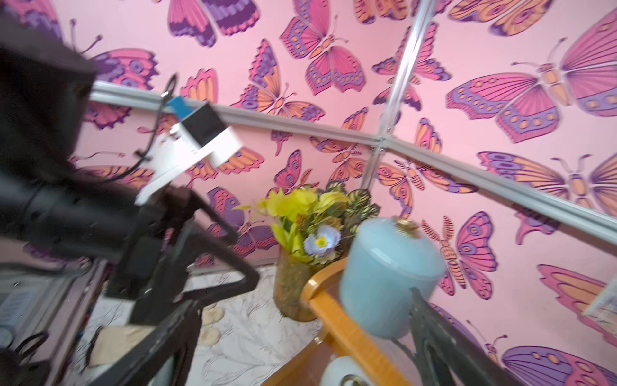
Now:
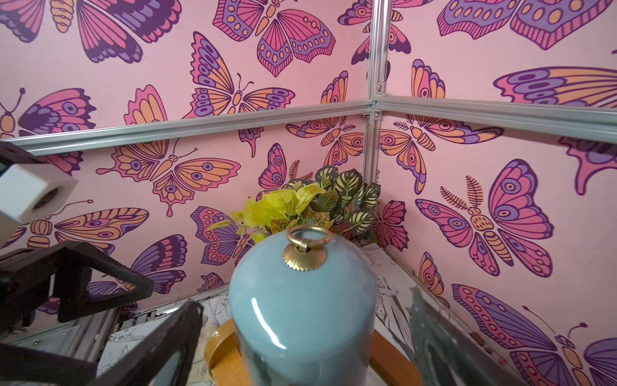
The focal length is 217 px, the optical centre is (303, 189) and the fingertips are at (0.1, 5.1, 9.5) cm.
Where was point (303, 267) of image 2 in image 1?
[410, 236]
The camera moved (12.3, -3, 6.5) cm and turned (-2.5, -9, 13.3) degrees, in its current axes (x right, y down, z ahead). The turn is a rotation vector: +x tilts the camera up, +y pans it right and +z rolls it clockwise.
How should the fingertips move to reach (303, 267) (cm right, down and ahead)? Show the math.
Same point in image 1: (410, 236)
Lens distortion: small
With the camera's turn undone = (410, 236) rotated by (2.5, 9, -13.3) degrees = (463, 198)
Shift in x = 463 - 303 = 160 px
Pixels from centre = 463 - 303 = 160 px
Depth = (focal length · move right - pixels from centre · move ahead) / shift = (217 · 12.3 - 160 · 6.5) / 160 = (2669.1 - 1040) / 160 = 1629.1 / 160 = 10.2 cm
Right of the camera ≈ 0.0 cm
Down from the camera ≈ 3.4 cm
From the fingertips = (right, down, depth) - fingertips = (0.0, 3.4, 10.2) - (0.1, 5.1, 9.5) = (-0.1, -1.7, 0.7) cm
Would the fingertips close on that exact spot? maybe
